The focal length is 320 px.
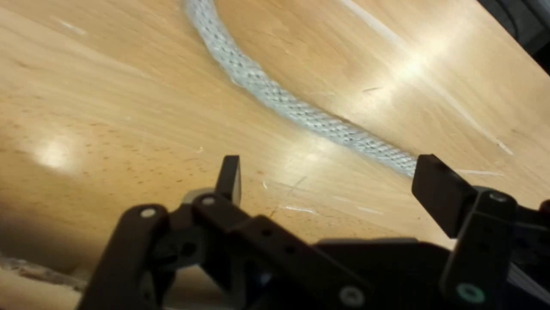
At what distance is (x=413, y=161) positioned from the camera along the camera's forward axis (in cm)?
31.2

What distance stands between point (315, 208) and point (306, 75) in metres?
0.124

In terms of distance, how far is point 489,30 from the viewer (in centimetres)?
27.9

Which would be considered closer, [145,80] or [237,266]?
[237,266]

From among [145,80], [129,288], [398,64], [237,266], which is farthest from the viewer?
[398,64]

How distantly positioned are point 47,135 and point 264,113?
0.487 feet

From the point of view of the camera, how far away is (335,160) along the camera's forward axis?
0.282 metres

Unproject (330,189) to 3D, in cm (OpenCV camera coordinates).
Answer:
(5.0, 3.1, 29.2)

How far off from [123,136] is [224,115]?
72mm

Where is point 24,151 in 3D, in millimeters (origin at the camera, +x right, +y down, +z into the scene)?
(-166, -3, 209)

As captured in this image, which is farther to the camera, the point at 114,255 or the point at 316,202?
the point at 316,202

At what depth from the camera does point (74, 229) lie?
0.240 metres

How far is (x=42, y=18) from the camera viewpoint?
0.606ft

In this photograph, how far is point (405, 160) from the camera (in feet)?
1.014

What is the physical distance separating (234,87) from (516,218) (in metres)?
0.181

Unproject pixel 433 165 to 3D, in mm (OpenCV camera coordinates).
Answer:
(72, 4, 145)

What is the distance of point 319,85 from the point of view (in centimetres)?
25.5

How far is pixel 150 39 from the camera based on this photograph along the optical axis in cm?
20.3

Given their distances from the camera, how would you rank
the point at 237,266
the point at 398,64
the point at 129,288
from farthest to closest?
the point at 398,64 > the point at 237,266 > the point at 129,288

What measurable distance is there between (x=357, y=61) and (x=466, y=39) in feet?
0.351

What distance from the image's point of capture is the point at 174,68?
21.3 centimetres

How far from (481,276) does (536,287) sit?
60 millimetres

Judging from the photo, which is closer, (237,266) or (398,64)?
(237,266)
